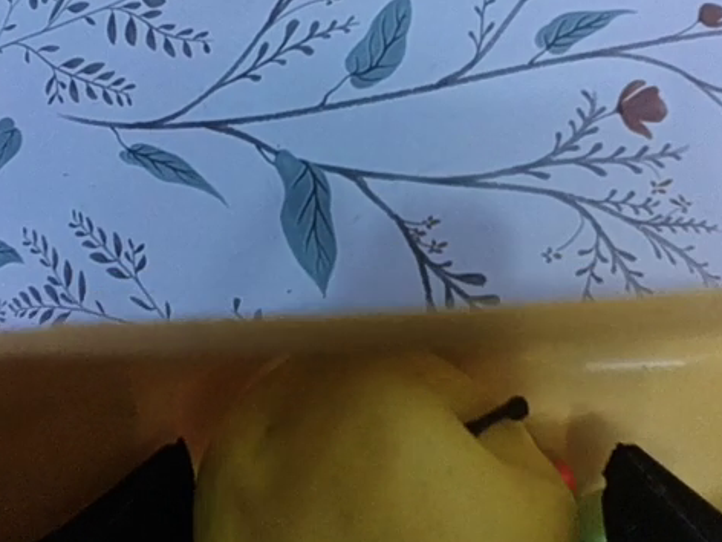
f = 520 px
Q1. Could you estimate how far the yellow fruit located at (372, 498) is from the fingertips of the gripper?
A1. 20 millimetres

